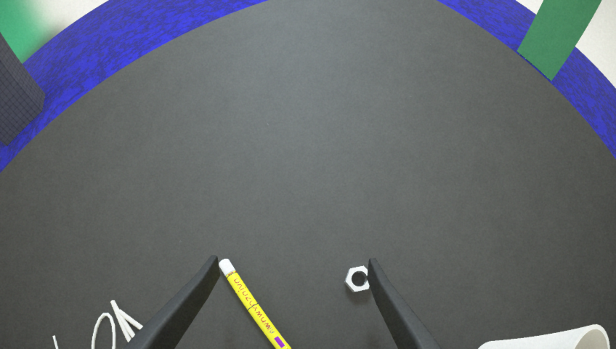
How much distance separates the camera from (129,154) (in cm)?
26.6

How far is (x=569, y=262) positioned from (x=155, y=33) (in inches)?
95.31

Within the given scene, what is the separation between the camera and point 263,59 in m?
0.339

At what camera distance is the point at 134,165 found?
25.8 centimetres

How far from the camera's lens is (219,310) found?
0.190 m

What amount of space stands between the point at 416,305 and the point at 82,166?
16.39 inches

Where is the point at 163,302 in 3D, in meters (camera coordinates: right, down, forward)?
(-0.129, 0.113, 0.190)

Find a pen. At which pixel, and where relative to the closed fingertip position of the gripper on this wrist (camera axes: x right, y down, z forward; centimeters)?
(253, 305), offset (-3.2, 3.8, 1.6)

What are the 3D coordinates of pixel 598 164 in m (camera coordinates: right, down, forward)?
(0.507, -0.017, 0.255)

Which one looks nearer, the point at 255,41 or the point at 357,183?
the point at 357,183

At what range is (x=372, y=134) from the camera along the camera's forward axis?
10.77 inches

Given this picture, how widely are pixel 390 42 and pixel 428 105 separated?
0.138m

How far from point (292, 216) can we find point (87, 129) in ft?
1.106

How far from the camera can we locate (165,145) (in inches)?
10.66

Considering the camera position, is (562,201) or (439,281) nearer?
(439,281)

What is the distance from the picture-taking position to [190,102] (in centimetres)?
30.2

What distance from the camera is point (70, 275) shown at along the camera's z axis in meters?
0.192

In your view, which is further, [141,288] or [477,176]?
[477,176]

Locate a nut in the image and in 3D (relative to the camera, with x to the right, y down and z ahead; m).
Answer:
(349, 279), at (0.032, 0.082, 0.194)
